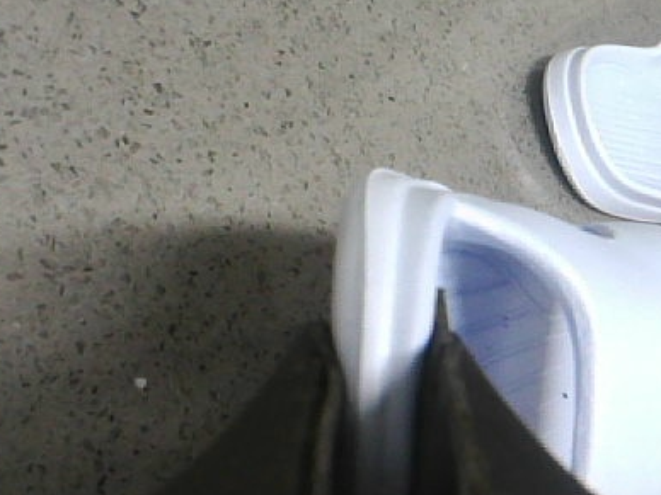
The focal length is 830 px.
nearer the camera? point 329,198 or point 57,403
Point 57,403.
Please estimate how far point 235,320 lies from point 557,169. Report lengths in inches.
About 7.5 in.
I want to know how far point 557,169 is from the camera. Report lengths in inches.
About 14.2 in.
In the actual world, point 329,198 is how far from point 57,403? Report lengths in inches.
About 4.2 in.
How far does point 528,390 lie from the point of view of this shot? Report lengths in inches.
About 6.9 in.
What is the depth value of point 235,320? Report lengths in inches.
About 8.9 in.
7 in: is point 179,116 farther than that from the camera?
Yes.
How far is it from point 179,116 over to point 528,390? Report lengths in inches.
About 4.9 in.
